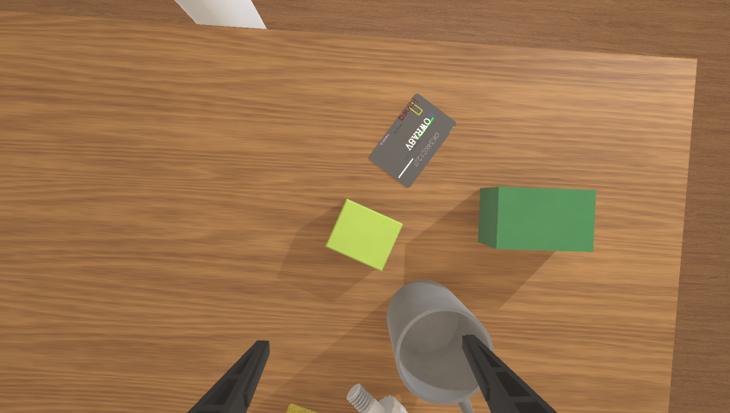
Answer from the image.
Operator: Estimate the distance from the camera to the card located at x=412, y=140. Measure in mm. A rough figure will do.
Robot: 396 mm
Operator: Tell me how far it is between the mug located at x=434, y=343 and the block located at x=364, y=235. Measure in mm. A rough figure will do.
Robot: 141 mm
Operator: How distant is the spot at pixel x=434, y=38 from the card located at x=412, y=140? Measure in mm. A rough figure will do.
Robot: 1067 mm
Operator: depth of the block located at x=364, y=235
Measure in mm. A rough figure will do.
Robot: 367 mm
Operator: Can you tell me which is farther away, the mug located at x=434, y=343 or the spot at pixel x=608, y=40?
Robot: the spot at pixel x=608, y=40
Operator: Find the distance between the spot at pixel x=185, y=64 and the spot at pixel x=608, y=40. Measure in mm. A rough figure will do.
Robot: 1456 mm
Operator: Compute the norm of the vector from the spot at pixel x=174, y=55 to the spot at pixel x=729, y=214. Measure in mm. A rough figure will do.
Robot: 1777 mm
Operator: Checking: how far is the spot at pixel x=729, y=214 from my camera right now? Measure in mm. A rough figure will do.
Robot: 1339 mm
